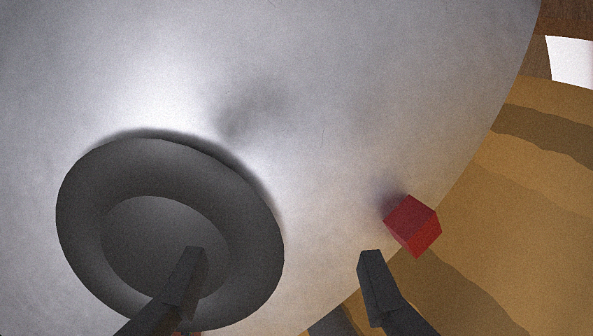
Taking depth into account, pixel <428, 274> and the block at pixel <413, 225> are 36.5 cm apart.
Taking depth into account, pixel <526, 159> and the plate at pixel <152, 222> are 75.4 cm apart.
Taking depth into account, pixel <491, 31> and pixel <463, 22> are 8.6 cm apart.
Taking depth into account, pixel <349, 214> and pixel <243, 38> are 18.0 cm apart.
